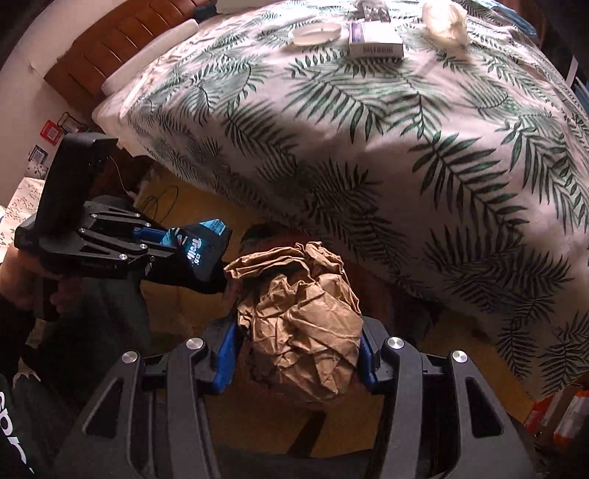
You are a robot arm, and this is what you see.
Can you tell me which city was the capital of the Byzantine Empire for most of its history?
Constantinople was the capital of the Byzantine Empire for most of its history.

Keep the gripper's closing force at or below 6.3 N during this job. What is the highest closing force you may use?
The highest closing force I may use is 6.3 N.

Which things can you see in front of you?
I can see a crumpled brown paper ball, a bed with a leaf-patterned cover, a small box, a round white item, two crumpled pale wads and another black gripper held by a person.

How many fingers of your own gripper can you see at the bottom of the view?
Two of my gripper's fingers are visible.

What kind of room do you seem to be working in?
A bedroom.

Which one is more in the foreground, point 464,161 or the crumpled paper ball @ 298,331?
crumpled paper ball @ 298,331

